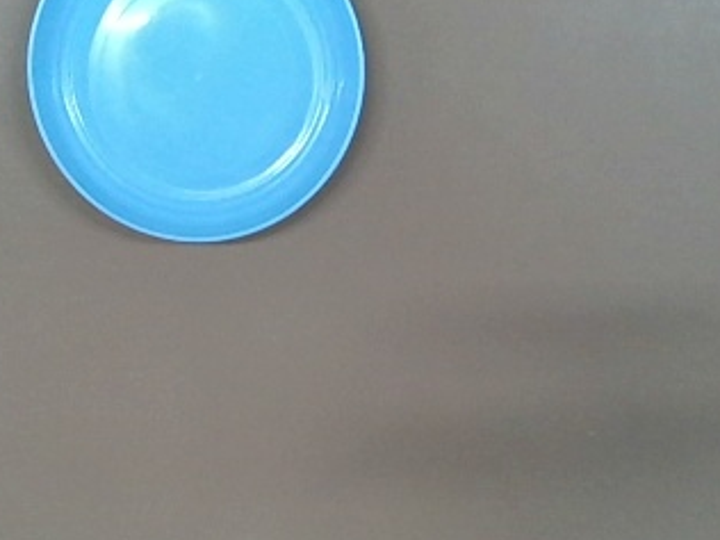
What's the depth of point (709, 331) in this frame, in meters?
0.612 m

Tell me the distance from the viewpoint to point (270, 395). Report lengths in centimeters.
58.5 cm

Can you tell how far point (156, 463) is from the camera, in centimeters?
58.4 cm

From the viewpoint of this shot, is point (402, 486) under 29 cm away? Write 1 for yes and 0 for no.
0

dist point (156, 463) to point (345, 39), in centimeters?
30.2 cm

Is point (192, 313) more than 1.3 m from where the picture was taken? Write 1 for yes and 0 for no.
0

